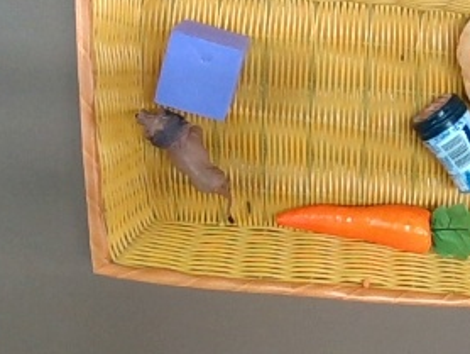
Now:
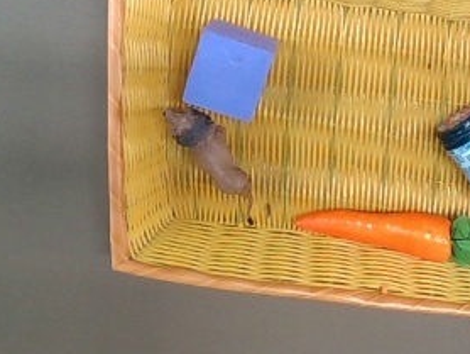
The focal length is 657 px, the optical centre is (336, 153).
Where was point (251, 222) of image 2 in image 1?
[231, 221]
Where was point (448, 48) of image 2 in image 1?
[420, 38]
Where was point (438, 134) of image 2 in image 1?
[414, 125]
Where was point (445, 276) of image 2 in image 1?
[427, 268]
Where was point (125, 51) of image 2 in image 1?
[95, 55]
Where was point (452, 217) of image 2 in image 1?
[432, 208]
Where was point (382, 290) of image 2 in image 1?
[364, 283]
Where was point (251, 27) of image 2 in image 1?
[222, 26]
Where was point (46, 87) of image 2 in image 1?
[22, 94]
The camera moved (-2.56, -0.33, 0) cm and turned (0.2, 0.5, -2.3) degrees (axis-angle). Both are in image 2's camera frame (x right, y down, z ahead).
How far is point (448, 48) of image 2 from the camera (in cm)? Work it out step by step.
In image 1: (420, 38)
Lens distortion: small
Without the rotation = (420, 38) rotated by (-0.2, -0.5, 2.3) degrees = (419, 44)
Parallax in x = 419 - 448 = -29 px
Pixels from centre = 419 - 336 = 83 px
Depth = (focal length * move right - pixels from centre * move ahead) / parallax = (657 * (-2.56) - 83 * 0) / (-29) = (-1681.92 - 0) / (-29) = -1681.92 / (-29) = 58.0 cm
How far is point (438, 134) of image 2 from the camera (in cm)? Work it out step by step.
In image 1: (414, 125)
Lens distortion: small
Without the rotation = (414, 125) rotated by (-0.2, -0.5, 2.3) degrees = (409, 130)
Parallax in x = 409 - 438 = -29 px
Pixels from centre = 409 - 336 = 73 px
Depth = (focal length * move right - pixels from centre * move ahead) / parallax = (657 * (-2.56) - 73 * 0) / (-29) = (-1681.92 - 0) / (-29) = -1681.92 / (-29) = 58.0 cm
